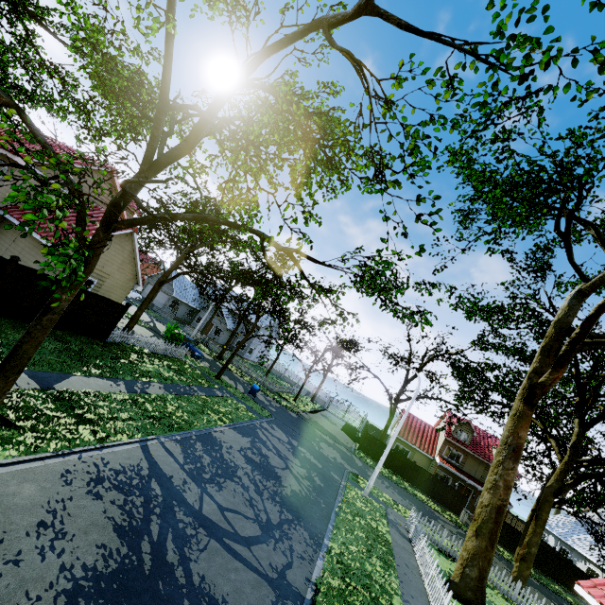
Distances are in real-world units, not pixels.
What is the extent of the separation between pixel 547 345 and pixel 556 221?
8001 mm

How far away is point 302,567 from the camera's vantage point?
29.4 feet

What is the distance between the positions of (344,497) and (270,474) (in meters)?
5.44

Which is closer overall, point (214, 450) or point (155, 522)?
point (155, 522)

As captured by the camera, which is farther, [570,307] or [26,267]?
[570,307]

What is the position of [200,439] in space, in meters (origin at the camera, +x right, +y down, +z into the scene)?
(-4.44, 5.96, 13.20)

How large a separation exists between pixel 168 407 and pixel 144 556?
8365mm

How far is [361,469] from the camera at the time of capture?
84.7ft

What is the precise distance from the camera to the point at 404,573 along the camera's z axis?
473 inches

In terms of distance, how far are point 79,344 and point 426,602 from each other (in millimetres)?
17647

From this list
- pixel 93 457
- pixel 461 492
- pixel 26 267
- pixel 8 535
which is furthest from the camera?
pixel 461 492

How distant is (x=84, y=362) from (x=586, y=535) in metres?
55.9

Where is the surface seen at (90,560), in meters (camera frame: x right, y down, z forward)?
(-3.91, 4.75, 5.58)

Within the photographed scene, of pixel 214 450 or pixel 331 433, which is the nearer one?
pixel 214 450

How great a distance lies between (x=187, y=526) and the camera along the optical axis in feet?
25.6

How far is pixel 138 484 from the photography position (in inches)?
324

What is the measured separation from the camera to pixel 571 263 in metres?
17.1

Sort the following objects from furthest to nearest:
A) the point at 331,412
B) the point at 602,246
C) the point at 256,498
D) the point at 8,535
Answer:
the point at 331,412, the point at 602,246, the point at 256,498, the point at 8,535

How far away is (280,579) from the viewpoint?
796 cm

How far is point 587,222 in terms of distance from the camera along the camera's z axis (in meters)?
18.4

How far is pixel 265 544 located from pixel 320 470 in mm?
10818

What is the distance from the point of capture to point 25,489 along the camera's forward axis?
6.17 metres

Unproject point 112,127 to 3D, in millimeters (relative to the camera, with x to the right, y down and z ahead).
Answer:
(-5370, -4968, 8570)
